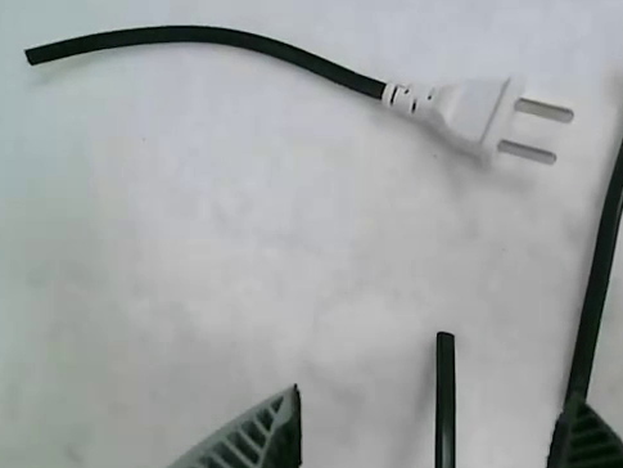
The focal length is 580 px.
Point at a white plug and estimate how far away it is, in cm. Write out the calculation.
Location: (469, 113)
Endpoints: (476, 155), (479, 80)
Size in the image = √((479 - 476)² + (155 - 80)²) = 75 px
True size ≈ 2.1 cm
Depth = focal length · true size / size in the image = 580 · 2.1 / 75 = 16.2 cm
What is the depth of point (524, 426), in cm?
15.7
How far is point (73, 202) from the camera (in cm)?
19.9
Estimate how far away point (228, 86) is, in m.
0.194
